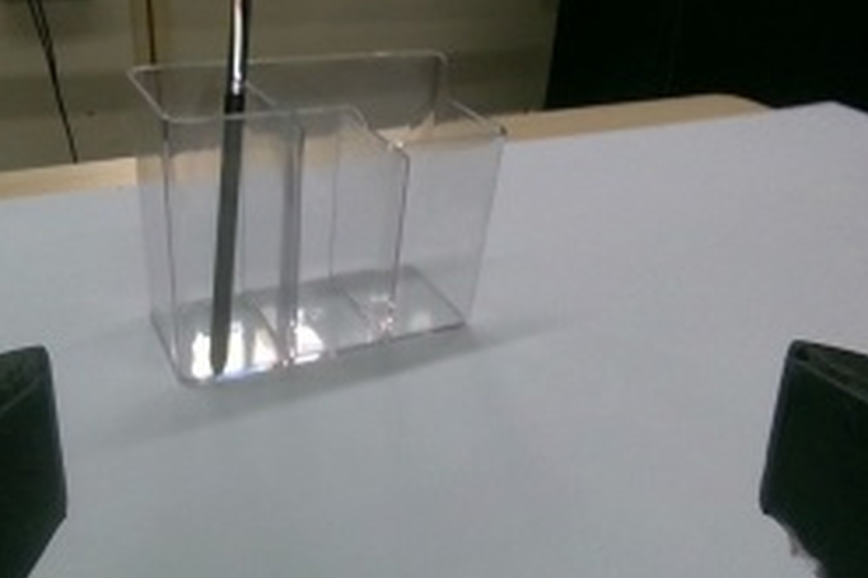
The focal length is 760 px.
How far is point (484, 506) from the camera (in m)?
0.241
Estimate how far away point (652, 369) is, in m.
0.308
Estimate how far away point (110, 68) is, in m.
1.435
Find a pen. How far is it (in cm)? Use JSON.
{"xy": [236, 89], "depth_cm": 27.4}
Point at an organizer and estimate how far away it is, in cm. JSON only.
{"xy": [369, 166], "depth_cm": 26.0}
